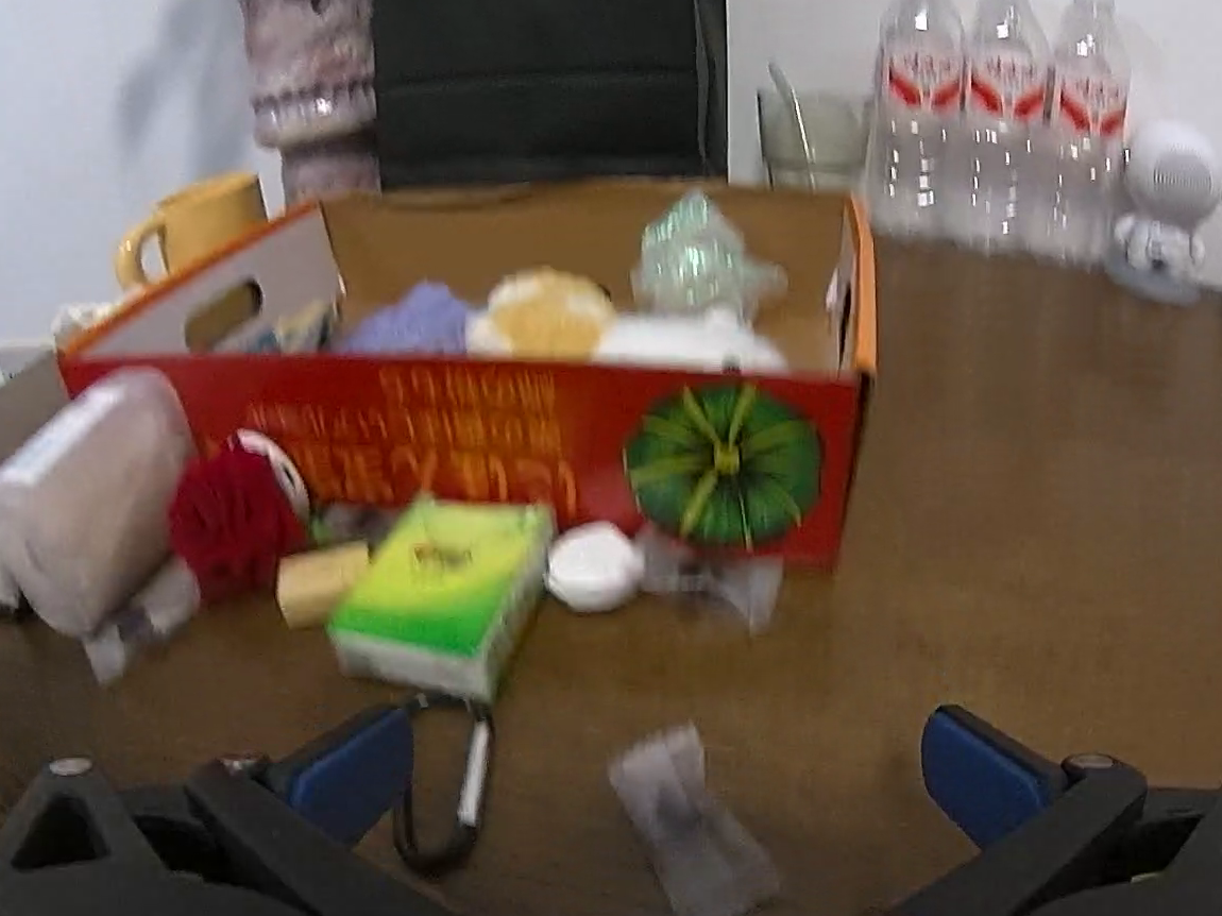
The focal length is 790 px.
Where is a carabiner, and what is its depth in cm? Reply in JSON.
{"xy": [447, 795], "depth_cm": 18.6}
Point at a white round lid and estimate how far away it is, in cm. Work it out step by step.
Pixel: (596, 566)
Endpoints: (561, 536), (626, 602)
Size in pixels = sqrt((626 - 561)^2 + (602 - 536)^2) = 93 px
True size: about 3.0 cm
Distance from the camera = focal length * true size / size in pixels = 790 * 3.0 / 93 = 25.5 cm
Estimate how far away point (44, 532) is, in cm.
19.8
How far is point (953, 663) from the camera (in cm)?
21.9
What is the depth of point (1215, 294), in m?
0.515
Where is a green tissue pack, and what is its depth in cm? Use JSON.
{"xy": [442, 588], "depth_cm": 21.8}
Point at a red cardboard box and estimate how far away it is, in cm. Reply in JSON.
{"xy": [479, 439], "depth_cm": 24.2}
